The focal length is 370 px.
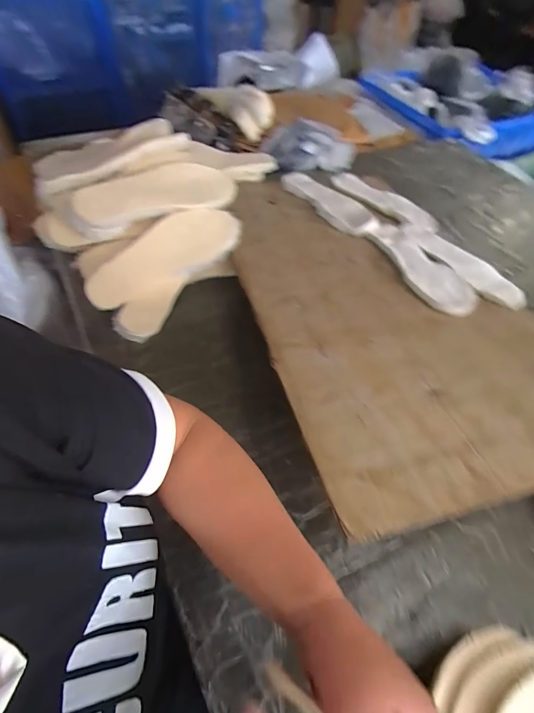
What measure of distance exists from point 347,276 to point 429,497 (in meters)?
0.409

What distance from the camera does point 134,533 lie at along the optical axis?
293 mm

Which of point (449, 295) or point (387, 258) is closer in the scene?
point (449, 295)

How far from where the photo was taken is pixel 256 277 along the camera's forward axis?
636mm

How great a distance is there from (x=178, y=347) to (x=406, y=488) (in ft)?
1.316

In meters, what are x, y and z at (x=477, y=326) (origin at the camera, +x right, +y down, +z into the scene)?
(0.337, -0.047, 0.586)

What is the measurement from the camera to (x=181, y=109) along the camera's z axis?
93.5cm

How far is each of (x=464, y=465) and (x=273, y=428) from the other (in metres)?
0.245

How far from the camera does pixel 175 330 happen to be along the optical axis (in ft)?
2.077

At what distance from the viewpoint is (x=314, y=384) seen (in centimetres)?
47.7

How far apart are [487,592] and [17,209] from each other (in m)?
1.118

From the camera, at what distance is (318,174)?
961 millimetres

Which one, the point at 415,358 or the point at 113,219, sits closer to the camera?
the point at 415,358

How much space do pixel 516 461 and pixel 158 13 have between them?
2.757 meters

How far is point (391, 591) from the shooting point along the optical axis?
0.430m

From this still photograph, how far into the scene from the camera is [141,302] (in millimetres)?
631

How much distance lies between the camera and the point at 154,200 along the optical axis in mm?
615

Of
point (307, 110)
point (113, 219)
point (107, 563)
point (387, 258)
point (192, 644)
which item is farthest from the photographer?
point (307, 110)

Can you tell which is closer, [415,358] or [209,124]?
[415,358]

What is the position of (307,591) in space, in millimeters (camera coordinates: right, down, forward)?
(29, 173, 270)

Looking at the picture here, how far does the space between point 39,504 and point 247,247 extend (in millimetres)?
562

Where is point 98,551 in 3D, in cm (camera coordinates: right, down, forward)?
(-11.8, 13.6, 25.6)

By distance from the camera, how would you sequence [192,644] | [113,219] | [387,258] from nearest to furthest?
[192,644]
[113,219]
[387,258]
